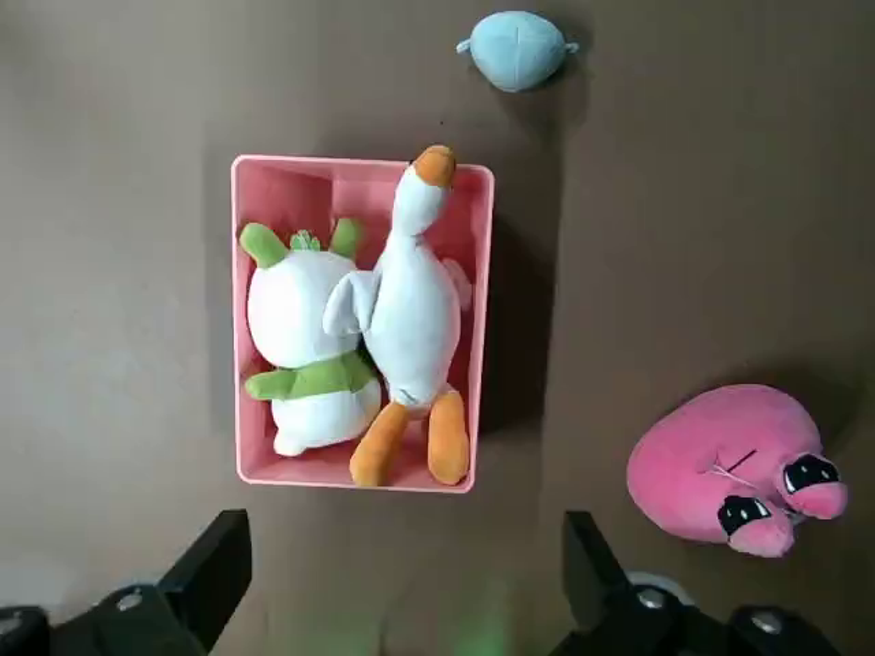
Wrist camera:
[request] distance from fingertips to the white goose doll at x=405, y=304?
Options: 190mm | 100mm | 53mm | 361mm
[reply] 361mm
[request] Left or right: which way must the jaws travel to line up with the green scarf?
Options: left | right
[reply] left
[request] How far ahead, along the approach direction, is the green scarf from the gripper fingers?
Options: 236mm | 365mm
[reply] 365mm
